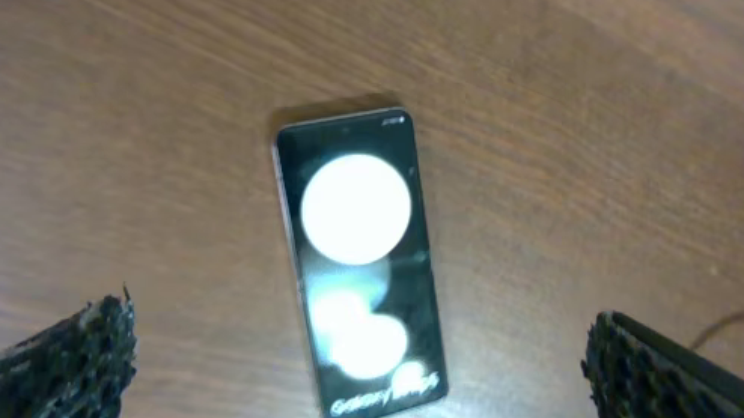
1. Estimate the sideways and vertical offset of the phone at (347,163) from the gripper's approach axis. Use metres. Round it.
0.01 m to the left and 0.04 m down
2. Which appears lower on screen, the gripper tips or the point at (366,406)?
The point at (366,406)
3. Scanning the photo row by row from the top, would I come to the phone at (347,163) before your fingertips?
Yes
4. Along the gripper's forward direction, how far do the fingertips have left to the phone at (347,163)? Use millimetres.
Around 149 mm
